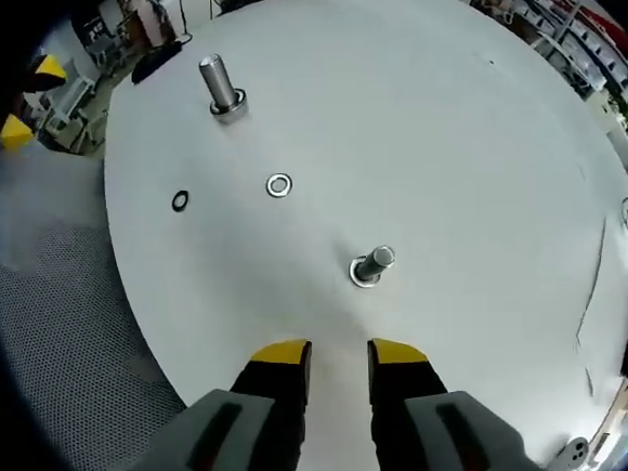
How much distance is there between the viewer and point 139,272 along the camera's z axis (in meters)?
0.155

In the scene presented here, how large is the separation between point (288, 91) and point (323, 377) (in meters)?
0.244

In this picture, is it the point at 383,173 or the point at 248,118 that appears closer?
the point at 383,173

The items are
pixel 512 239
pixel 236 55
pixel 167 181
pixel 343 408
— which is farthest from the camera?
pixel 236 55

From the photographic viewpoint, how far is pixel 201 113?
19.6 cm

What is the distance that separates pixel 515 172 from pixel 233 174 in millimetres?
267

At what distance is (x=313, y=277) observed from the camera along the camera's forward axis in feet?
0.476

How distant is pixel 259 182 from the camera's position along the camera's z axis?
166 mm

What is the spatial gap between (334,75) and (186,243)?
0.700 ft

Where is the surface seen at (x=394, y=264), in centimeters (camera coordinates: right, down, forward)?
(5.3, 1.9, 14.3)

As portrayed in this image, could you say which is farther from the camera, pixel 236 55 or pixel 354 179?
pixel 236 55

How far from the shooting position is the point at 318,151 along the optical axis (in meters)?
0.170

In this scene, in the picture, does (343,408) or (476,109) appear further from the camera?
(476,109)

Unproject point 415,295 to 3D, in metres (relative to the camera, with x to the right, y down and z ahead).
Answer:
(0.066, 0.039, 0.137)

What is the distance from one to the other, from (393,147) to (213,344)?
0.664 feet

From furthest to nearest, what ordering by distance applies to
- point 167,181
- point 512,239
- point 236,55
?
1. point 236,55
2. point 167,181
3. point 512,239

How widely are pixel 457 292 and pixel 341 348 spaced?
0.089 m

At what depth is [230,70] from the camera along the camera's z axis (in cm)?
21.5

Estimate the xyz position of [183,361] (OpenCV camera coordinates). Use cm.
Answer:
(-10.1, 9.4, 13.4)

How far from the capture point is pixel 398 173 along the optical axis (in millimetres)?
161

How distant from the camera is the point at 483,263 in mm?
138

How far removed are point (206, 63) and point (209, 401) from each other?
0.203 metres

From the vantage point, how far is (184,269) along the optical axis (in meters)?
0.153
